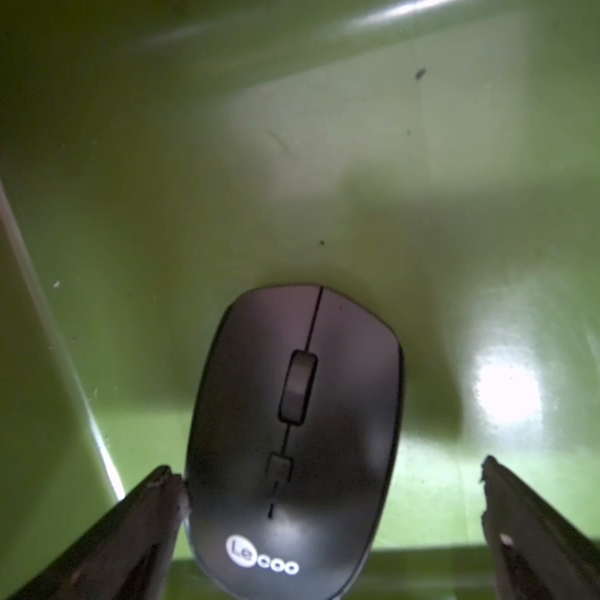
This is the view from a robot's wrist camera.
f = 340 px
Seen from the hand camera, aiming at the round white logo at [241, 548] calls for a shift down.
The forward offset of the black mouse from the gripper's fingertips along the gripper's pointing direction is 8 millimetres.
For the TCP to aim directly at the black mouse, the required in-plane correction is 9 millimetres left and 11 millimetres up.
Taken left-right from the claw, the round white logo at [241, 548] is located 26 millimetres left.
